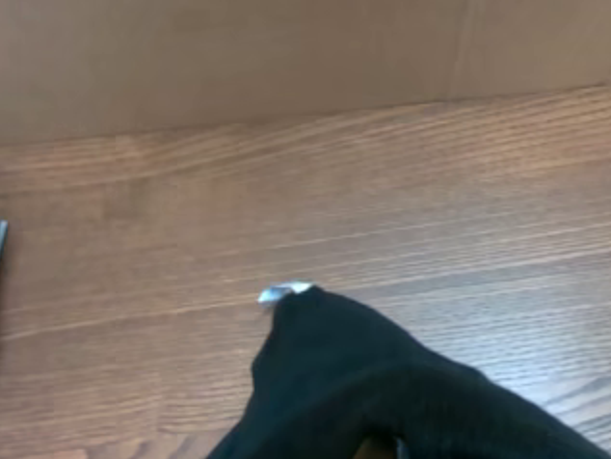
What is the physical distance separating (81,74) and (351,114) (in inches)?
8.15

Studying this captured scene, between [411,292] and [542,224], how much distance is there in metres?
0.120

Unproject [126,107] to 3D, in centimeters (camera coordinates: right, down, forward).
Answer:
(-13.6, -9.6, 52.2)

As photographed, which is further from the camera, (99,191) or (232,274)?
(99,191)

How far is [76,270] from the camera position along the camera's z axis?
51.8 cm

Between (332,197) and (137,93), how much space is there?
0.546 ft

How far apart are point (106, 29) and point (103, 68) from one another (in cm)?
4.5

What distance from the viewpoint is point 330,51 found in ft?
1.529

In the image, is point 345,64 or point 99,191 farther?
point 99,191

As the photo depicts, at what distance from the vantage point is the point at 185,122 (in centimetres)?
54.8

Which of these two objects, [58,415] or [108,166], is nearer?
[58,415]

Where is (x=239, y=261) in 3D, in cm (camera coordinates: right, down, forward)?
(-4.8, 2.4, 50.1)

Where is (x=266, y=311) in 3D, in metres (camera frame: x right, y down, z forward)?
(-0.027, 0.061, 0.481)

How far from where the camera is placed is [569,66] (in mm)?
493

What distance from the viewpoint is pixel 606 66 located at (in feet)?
1.623

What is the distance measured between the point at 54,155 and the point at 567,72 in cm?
43.5

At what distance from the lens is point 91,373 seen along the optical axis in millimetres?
481

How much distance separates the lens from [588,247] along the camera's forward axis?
464 millimetres

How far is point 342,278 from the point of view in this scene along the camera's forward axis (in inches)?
19.05

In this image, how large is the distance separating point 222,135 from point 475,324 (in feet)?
0.868

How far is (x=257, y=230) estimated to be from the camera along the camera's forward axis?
0.511 meters
